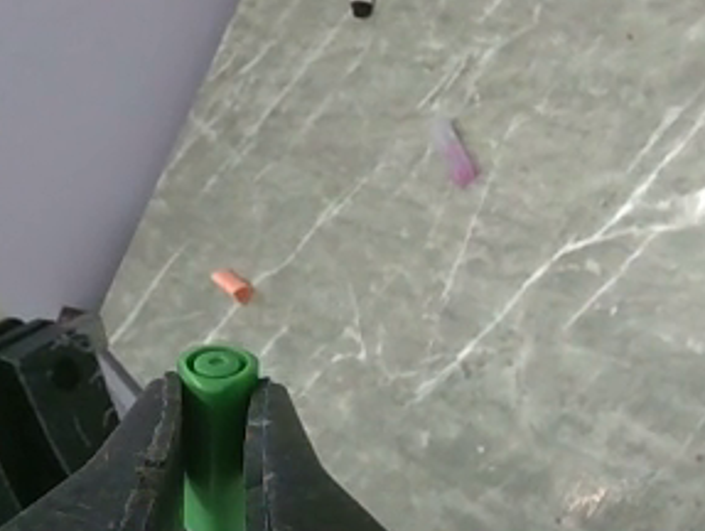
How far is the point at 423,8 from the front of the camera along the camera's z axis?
1.832 ft

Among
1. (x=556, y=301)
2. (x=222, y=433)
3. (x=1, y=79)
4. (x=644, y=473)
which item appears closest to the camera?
(x=222, y=433)

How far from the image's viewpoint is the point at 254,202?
2.049 feet

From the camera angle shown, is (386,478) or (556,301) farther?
(386,478)

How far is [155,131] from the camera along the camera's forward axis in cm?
72.4

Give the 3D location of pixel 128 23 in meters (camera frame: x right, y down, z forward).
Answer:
(-0.160, -0.172, 0.679)

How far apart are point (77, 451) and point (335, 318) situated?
1.123 ft

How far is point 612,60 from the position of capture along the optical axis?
464 mm

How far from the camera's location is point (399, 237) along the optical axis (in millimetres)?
529

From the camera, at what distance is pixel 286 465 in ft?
0.343

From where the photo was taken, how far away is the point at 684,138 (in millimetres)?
430

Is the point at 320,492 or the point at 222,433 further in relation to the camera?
the point at 222,433

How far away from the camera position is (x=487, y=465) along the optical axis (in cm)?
45.5

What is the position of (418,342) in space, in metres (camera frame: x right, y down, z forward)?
(0.033, 0.040, 0.501)

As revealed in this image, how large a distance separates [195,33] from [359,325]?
0.296m

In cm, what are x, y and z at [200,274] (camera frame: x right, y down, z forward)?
(-10.4, 0.6, 64.5)

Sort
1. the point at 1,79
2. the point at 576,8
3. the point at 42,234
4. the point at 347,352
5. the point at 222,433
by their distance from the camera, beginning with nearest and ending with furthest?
the point at 222,433 < the point at 576,8 < the point at 347,352 < the point at 1,79 < the point at 42,234

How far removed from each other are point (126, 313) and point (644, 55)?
405 millimetres

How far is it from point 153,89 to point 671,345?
1.446ft

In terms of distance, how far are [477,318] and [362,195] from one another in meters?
0.115

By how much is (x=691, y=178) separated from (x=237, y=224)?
30.2 centimetres

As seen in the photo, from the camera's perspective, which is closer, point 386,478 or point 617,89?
point 617,89

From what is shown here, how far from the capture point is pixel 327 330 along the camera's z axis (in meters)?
0.549
